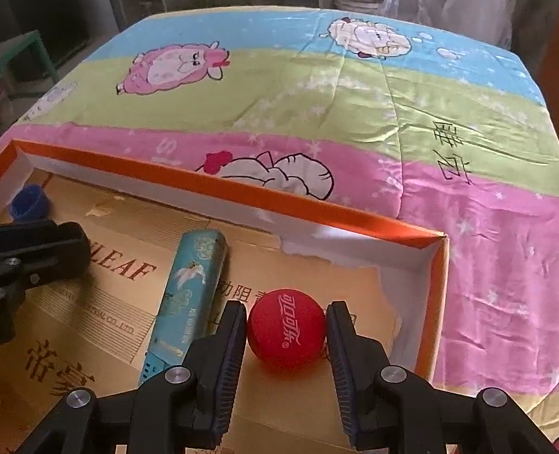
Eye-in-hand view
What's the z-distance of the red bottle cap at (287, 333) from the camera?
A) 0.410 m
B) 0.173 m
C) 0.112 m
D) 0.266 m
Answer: C)
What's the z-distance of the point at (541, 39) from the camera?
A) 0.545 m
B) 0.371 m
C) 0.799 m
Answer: C)
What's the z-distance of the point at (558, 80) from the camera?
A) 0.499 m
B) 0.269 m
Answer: A)
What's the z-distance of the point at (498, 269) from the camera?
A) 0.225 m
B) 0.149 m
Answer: B)
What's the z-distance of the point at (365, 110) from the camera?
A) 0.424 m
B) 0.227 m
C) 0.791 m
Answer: B)
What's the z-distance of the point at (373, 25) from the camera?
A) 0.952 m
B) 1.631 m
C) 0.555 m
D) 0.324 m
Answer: D)
